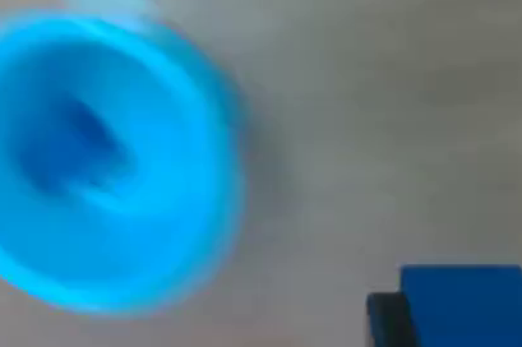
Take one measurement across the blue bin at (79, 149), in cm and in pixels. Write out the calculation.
Actual span ~ 10.1 cm
Edges: (70, 307), (94, 17)
Span in pixels = sqrt((94 - 70)**2 + (307 - 17)**2) = 291 px
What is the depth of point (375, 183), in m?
0.34
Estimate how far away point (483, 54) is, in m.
0.32
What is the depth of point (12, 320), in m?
0.35
